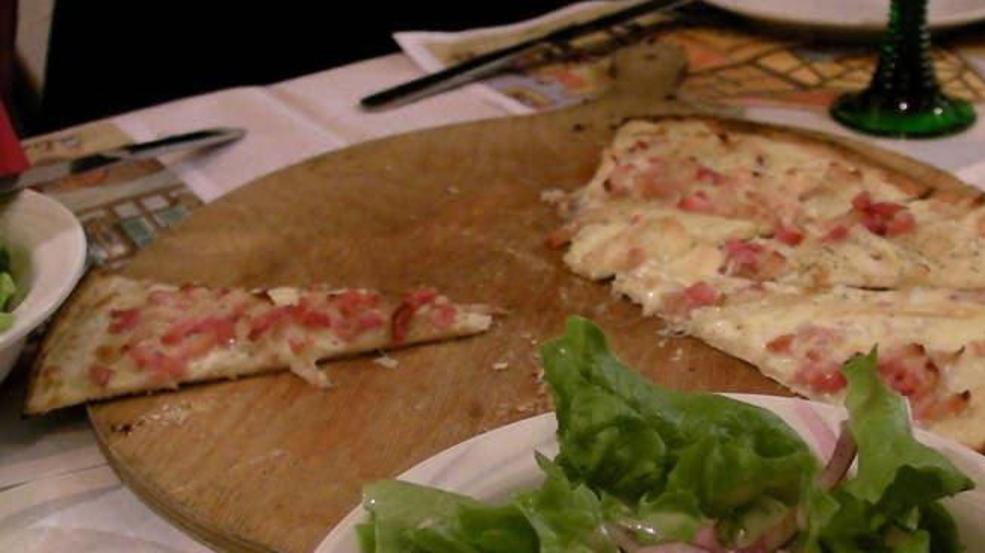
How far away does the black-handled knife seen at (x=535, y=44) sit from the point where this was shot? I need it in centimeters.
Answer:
approximately 92.9 cm
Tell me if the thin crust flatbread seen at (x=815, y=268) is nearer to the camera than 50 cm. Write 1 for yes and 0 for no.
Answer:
0
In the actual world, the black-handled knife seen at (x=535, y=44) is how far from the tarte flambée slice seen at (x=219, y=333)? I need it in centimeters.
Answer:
approximately 30.3 cm
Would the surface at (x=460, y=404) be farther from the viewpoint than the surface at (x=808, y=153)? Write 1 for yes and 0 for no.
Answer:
0
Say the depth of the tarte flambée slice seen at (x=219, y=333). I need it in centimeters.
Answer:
approximately 68.3 cm
